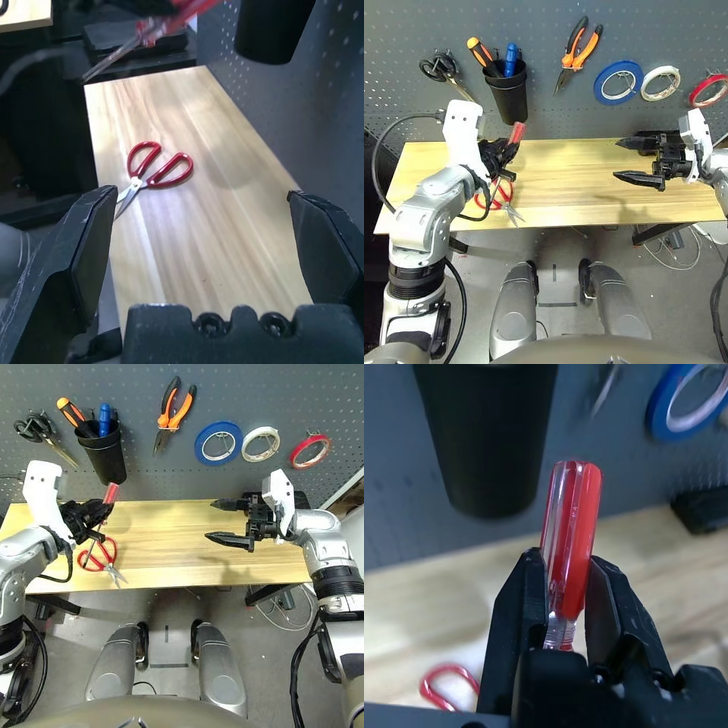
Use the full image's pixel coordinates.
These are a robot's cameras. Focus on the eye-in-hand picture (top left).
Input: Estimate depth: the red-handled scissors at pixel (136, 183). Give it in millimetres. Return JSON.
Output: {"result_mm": 458}
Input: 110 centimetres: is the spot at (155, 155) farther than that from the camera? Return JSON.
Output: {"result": false}
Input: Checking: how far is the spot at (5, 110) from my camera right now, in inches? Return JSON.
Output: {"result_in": 34.1}
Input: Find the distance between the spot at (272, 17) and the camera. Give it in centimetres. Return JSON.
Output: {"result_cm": 26.2}
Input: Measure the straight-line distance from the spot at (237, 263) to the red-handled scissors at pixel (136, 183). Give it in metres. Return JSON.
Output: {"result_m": 0.190}
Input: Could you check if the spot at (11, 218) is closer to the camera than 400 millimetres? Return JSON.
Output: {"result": false}
